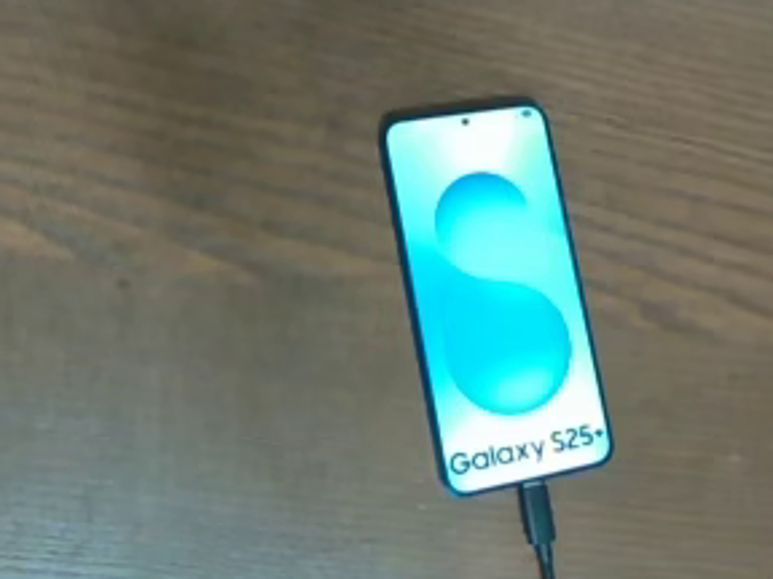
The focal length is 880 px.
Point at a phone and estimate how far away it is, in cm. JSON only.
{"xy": [516, 403], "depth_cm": 35.8}
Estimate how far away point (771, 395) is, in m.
0.395
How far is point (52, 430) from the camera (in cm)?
32.6
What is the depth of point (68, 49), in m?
0.350
